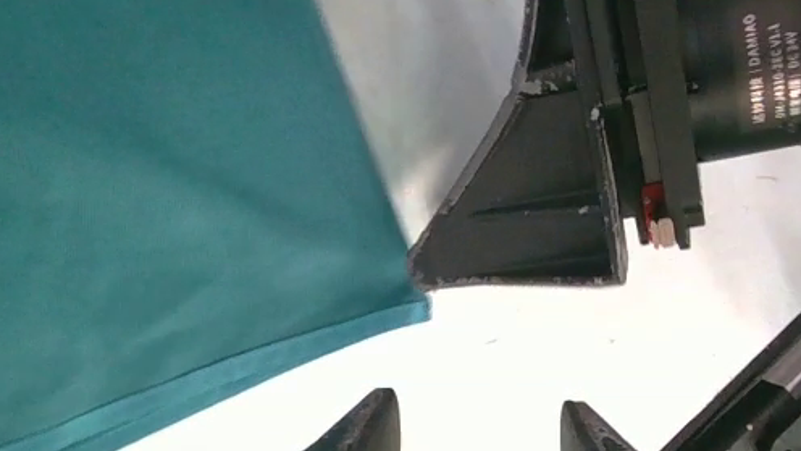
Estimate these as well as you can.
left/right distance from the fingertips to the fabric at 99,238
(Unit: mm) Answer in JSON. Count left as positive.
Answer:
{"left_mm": 135}
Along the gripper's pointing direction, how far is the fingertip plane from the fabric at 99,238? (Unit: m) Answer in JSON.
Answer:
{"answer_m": 0.102}
